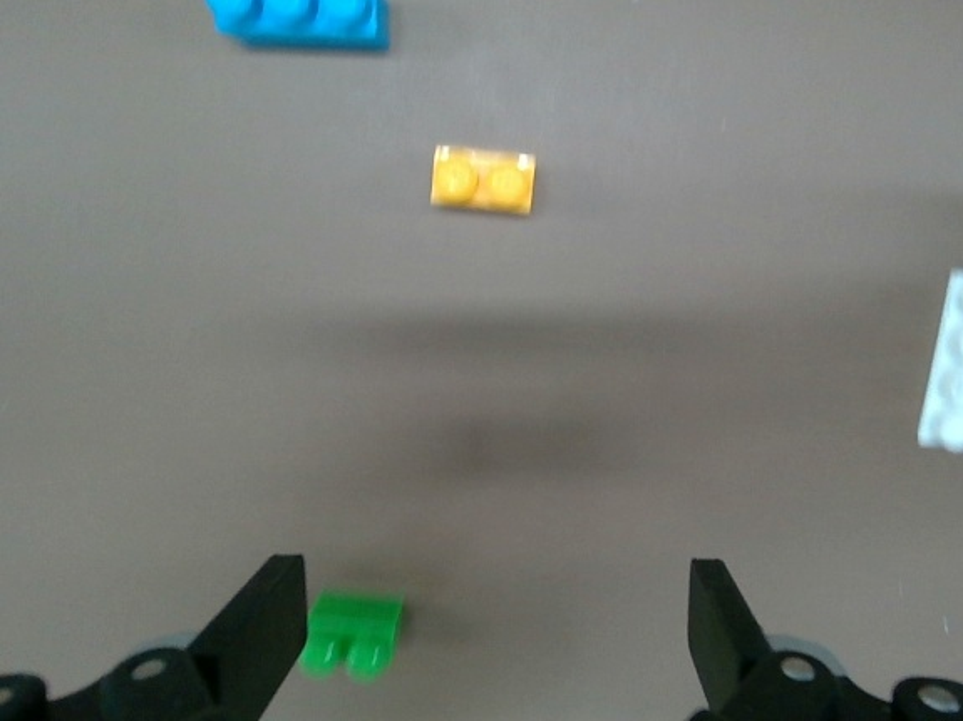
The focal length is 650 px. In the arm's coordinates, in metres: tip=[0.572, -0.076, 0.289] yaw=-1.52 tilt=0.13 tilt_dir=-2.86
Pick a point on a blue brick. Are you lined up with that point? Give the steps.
Blue brick: pixel (277, 9)
Going straight down, the gripper lands at: (514, 327)
Gap right in the picture: about -0.128 m
Gap up in the picture: about 0.197 m
Picture right, in the arm's axes = (cos(yaw), sin(yaw)) = (cos(-1.52), sin(-1.52)) = (0.051, -0.999)
Picture up, in the arm's axes = (-sin(yaw), cos(yaw)) = (0.999, 0.051)
Move = gap right * picture right + gap up * picture up = -0.128 * (0.051, -0.999) + 0.197 * (0.999, 0.051) = (0.190, 0.138) m
New position = tip + move = (0.572, -0.076) + (0.190, 0.138) = (0.762, 0.062) m
Distance to move = sqrt(0.190^2 + 0.138^2) = 0.235 m
Lined up (within 0.02 m)? 0.235 >= 0.02, so no
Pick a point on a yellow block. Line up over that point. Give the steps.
Yellow block: pixel (471, 178)
Going straight down, the gripper lands at: (514, 327)
Gap right in the picture: about -0.023 m
Gap up in the picture: about 0.101 m
Picture right, in the arm's axes = (cos(yaw), sin(yaw)) = (cos(-1.52), sin(-1.52)) = (0.051, -0.999)
Picture up, in the arm's axes = (-sin(yaw), cos(yaw)) = (0.999, 0.051)
Move = gap right * picture right + gap up * picture up = -0.023 * (0.051, -0.999) + 0.101 * (0.999, 0.051) = (0.100, 0.028) m
New position = tip + move = (0.572, -0.076) + (0.100, 0.028) = (0.672, -0.048) m
Distance to move = sqrt(0.100^2 + 0.028^2) = 0.104 m
Lined up before moving (within 0.02 m)? 0.104 >= 0.02, so no
